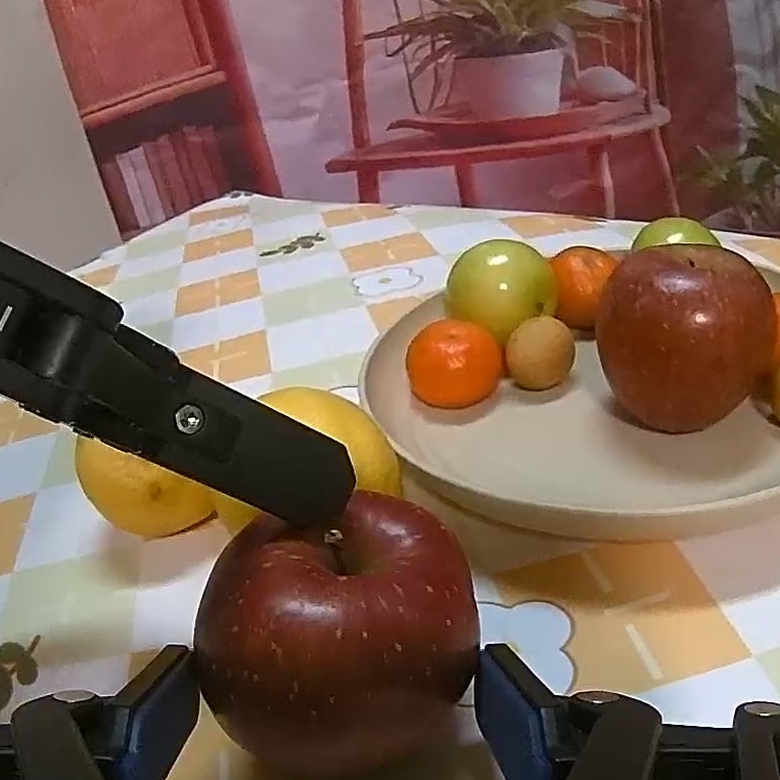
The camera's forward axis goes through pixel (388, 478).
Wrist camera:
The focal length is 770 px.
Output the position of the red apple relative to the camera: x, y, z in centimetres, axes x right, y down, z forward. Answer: (0.0, 2.5, 12.5)
